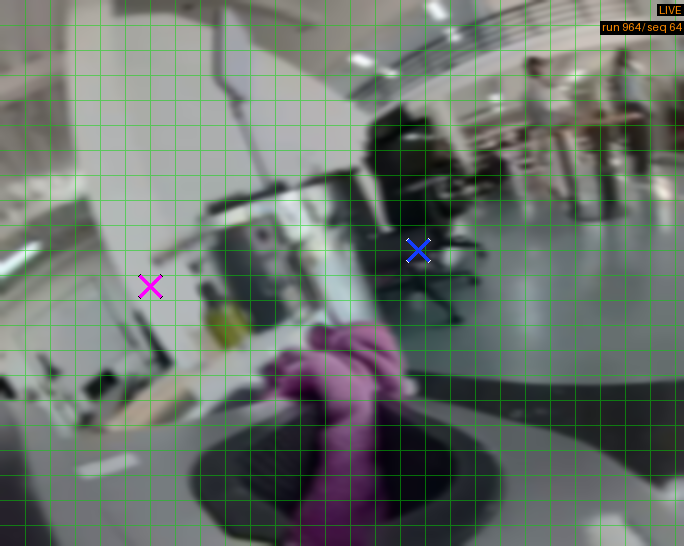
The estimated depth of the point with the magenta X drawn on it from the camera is 679 mm.
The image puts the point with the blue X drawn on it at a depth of 993 mm.
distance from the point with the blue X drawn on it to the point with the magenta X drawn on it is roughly 1106 mm
